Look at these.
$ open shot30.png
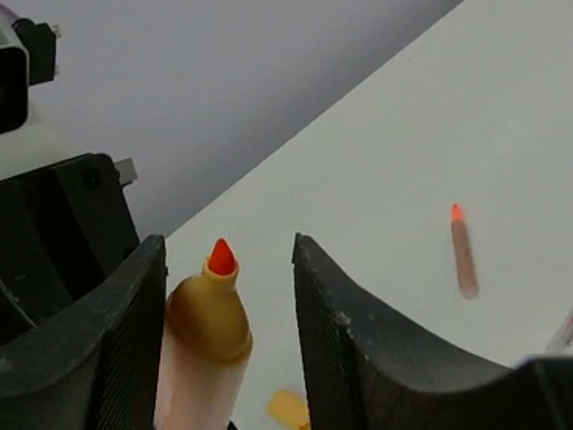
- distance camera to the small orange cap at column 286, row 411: 0.482 m
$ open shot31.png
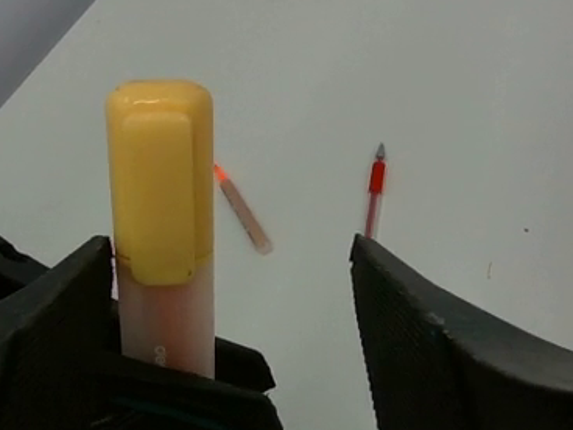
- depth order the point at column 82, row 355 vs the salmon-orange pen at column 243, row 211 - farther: the salmon-orange pen at column 243, row 211
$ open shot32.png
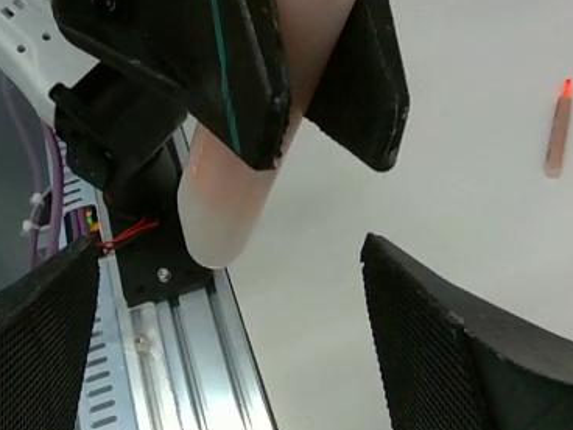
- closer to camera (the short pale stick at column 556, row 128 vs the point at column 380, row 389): the point at column 380, row 389
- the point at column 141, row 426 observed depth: 0.421 m
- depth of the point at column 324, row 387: 0.427 m
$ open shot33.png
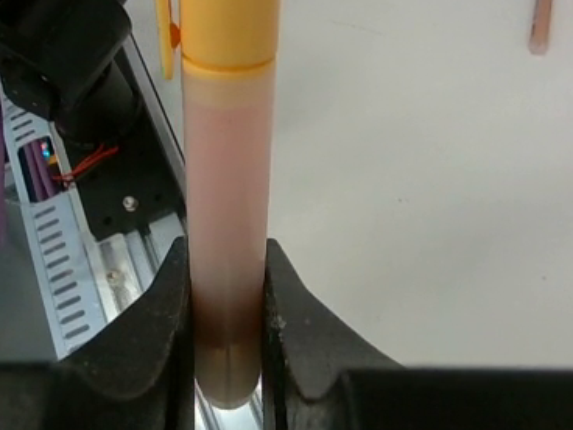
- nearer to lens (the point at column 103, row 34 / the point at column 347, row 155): the point at column 103, row 34
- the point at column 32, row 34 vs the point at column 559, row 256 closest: the point at column 32, row 34
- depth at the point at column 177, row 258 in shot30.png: 0.710 m
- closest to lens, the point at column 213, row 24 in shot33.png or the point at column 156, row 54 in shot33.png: the point at column 213, row 24 in shot33.png
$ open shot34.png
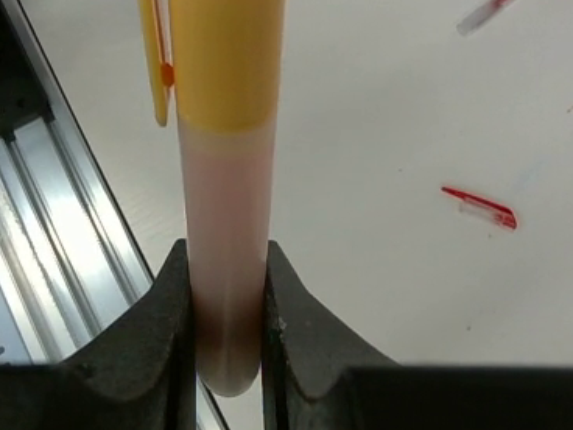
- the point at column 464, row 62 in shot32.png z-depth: 0.571 m
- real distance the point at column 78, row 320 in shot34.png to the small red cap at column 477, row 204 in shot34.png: 0.266 m
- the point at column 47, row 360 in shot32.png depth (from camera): 0.107 m
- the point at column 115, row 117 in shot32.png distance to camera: 0.390 m
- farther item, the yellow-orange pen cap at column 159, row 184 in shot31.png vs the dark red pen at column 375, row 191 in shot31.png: the dark red pen
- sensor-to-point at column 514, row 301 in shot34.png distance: 0.399 m
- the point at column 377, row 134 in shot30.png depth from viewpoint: 0.711 m
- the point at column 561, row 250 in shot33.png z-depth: 0.395 m
